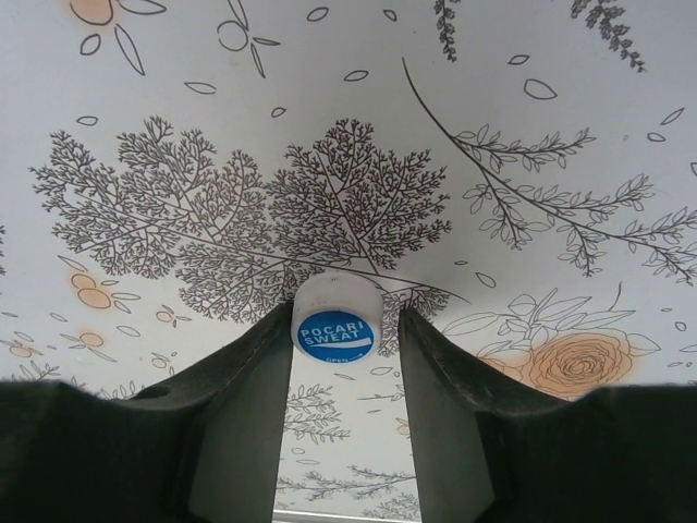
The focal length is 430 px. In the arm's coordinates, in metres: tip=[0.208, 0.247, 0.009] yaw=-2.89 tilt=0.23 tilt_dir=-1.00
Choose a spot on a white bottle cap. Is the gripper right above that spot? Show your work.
White bottle cap: pixel (338, 311)
Spot straight below the gripper: (345, 314)
Error right in the image ≈ -0.001 m
Error up in the image ≈ 0.016 m
Image right, in the arm's axes = (cos(yaw), sin(yaw)) = (cos(-2.89), sin(-2.89)) = (-0.969, -0.249)
Image up, in the arm's axes = (-sin(yaw), cos(yaw)) = (0.249, -0.969)
Move = error right · image right + error up · image up = -0.001 · (-0.969, -0.249) + 0.016 · (0.249, -0.969) = (0.005, -0.015) m
New position = tip + move = (0.208, 0.247) + (0.005, -0.015) = (0.213, 0.232) m
Distance to move = √(0.005² + (-0.015)²) = 0.016 m
Lined up (within 0.02 m)? 0.016 < 0.02, so yes
